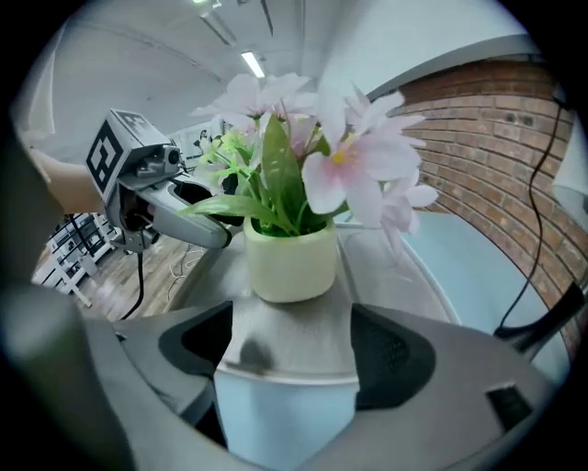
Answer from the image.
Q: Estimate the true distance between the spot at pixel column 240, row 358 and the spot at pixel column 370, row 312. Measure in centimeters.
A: 11.9
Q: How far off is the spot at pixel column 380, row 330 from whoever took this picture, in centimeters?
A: 5.1
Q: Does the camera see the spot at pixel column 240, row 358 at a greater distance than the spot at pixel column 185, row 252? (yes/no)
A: no
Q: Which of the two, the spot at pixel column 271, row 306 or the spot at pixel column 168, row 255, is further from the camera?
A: spot at pixel column 168, row 255
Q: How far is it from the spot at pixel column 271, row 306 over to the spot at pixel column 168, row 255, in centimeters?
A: 176.3
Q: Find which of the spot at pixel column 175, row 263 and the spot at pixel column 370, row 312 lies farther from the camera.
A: spot at pixel column 175, row 263
